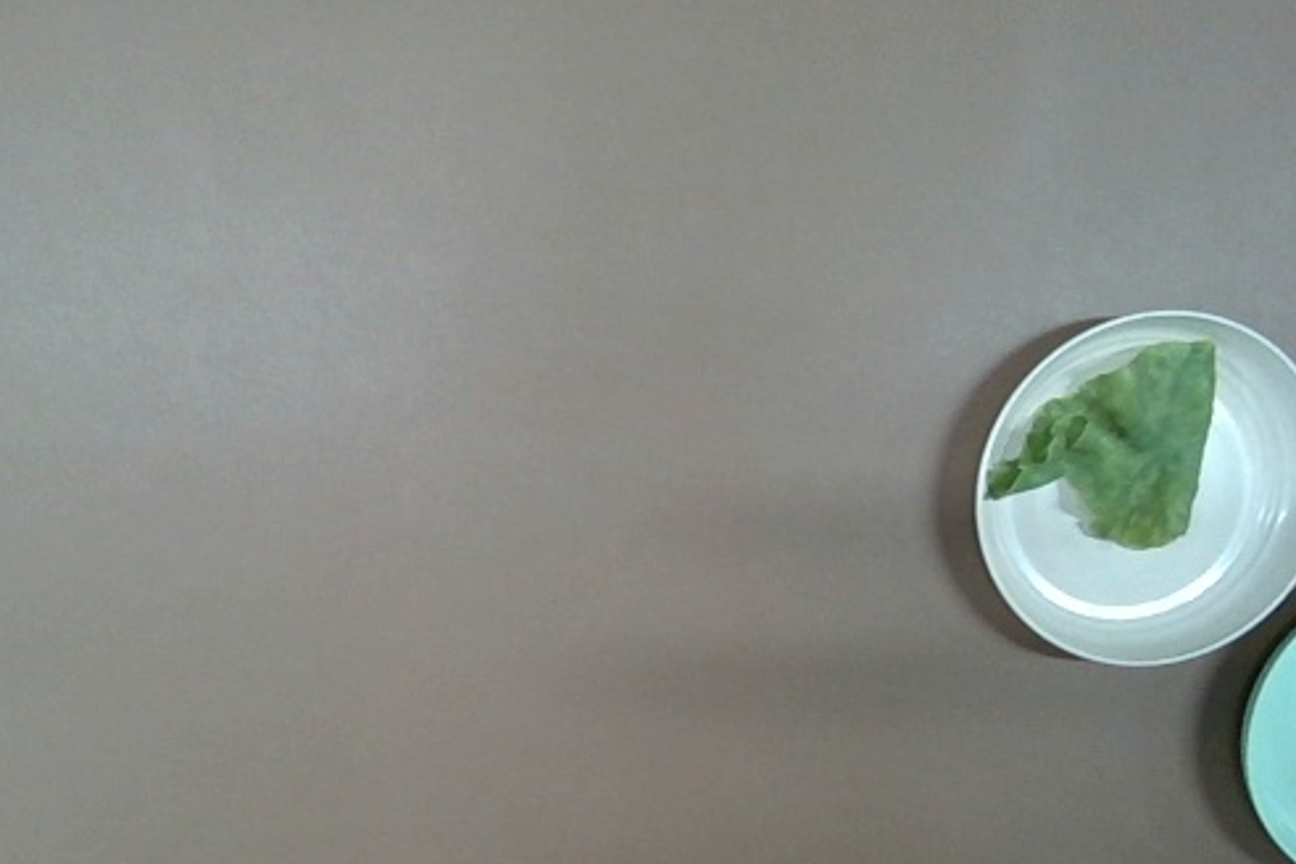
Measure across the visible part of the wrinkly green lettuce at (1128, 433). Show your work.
Real size ≈ 9.2 cm
Edge pixels: (1039, 411), (1202, 452)
Apparent size = sqrt((1202 - 1039)^2 + (452 - 411)^2) = 168 px
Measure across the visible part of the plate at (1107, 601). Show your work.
Real size ≈ 19.6 cm
Edge pixels: (1153, 312), (1153, 662)
Apparent size = 662 - 312 = 350 px
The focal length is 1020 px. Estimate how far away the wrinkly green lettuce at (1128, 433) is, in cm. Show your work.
Depth = focal length * real size / apparent size = 1020 * 9.2 / 168 = 55.9 cm
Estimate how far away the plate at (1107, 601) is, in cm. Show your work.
Depth = focal length * real size / apparent size = 1020 * 19.6 / 350 = 57.1 cm
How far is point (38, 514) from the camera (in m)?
0.588
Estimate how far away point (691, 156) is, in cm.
55.8
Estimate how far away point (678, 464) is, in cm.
58.4
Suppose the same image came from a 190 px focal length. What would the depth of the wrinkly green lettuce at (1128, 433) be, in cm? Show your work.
Depth = focal length * real size / apparent size = 190 * 9.2 / 168 = 10.4 cm
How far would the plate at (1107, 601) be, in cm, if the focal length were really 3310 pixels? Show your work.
Depth = focal length * real size / apparent size = 3310 * 19.6 / 350 = 185.4 cm
